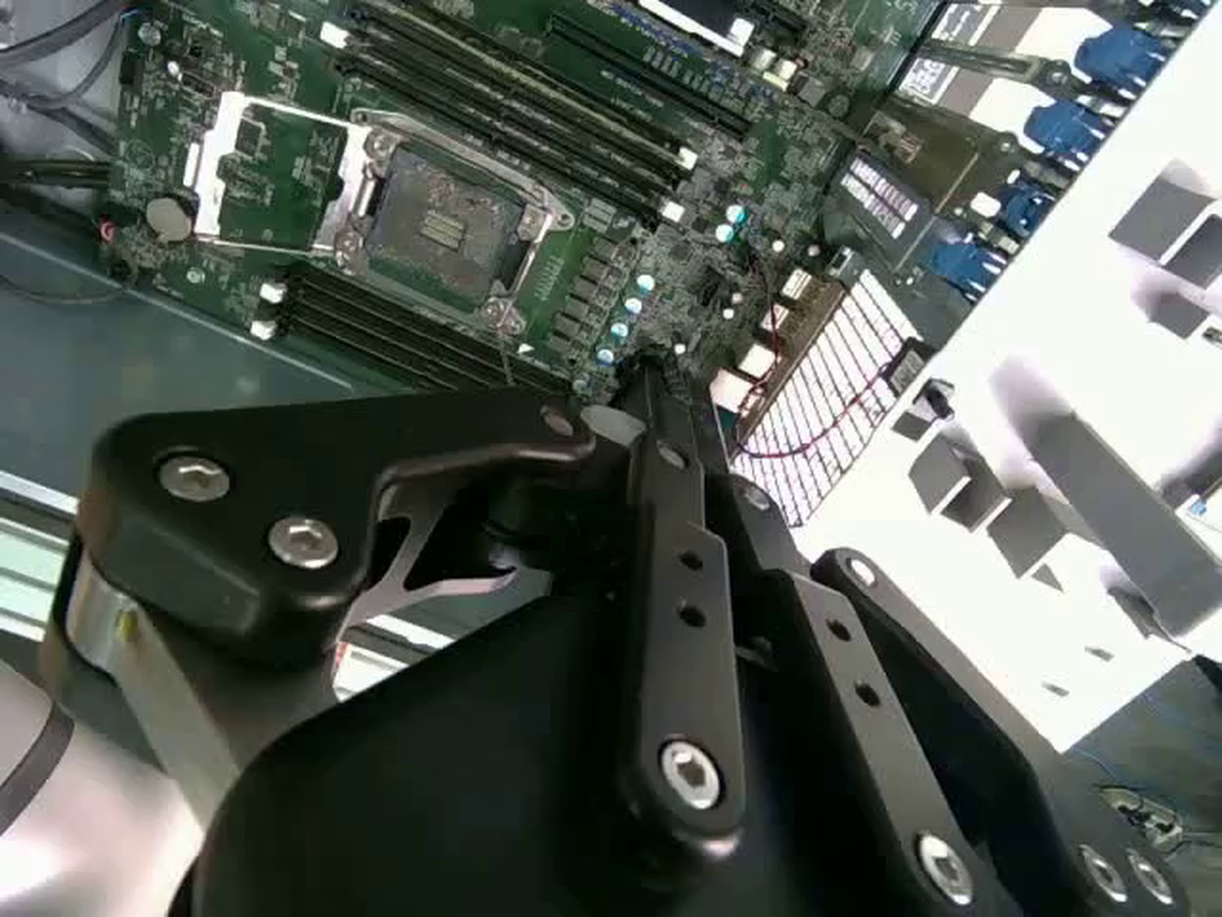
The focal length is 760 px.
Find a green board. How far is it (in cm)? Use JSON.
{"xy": [592, 100], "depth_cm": 30.9}
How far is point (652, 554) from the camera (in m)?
0.092
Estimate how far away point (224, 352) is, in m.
0.353
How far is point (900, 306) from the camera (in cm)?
26.3
